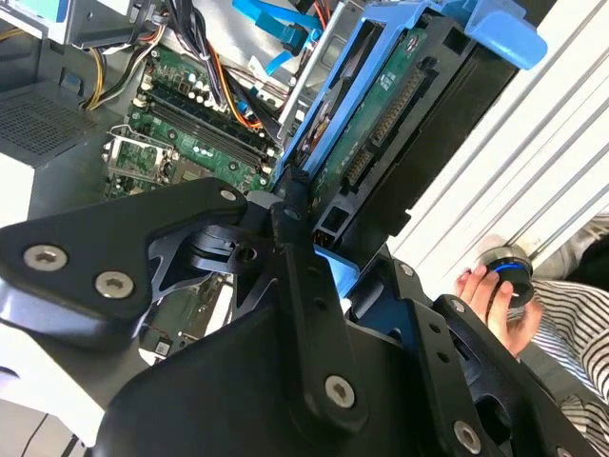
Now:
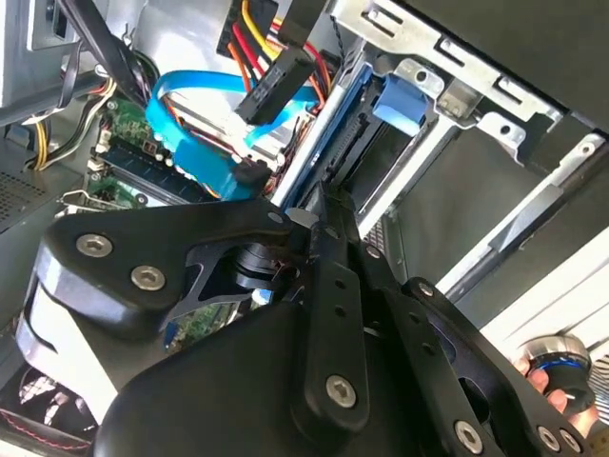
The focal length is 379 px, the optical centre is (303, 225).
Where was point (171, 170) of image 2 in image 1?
[200, 106]
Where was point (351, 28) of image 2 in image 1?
out of view
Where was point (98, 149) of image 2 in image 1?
[144, 87]
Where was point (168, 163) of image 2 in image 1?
[199, 100]
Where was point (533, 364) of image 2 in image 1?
[487, 270]
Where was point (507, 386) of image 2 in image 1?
on the gripper
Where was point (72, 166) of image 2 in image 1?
[114, 109]
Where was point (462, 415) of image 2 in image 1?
on the gripper
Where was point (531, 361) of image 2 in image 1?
[486, 268]
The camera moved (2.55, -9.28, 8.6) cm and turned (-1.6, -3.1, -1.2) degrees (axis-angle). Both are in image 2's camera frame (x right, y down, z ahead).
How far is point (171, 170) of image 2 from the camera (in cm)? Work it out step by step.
In image 1: (200, 106)
Lens distortion: small
Corrected for the turn = (200, 106) rotated by (1.6, 3.1, 1.2) degrees = (223, 94)
Disparity in y = 94 - 170 = -76 px
Pixels from centre = 94 - 225 = -131 px
Depth = (focal length * move down - pixels from centre * move ahead) / disparity = (379 * (-9.28) - (-131) * 8.6) / (-76) = (-3517.12 - (-1126.6)) / (-76) = -2390.52 / (-76) = 31.5 cm
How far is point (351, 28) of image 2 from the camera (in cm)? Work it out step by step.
In image 1: out of view, so can't triangulate
Depth: about 11.3 cm
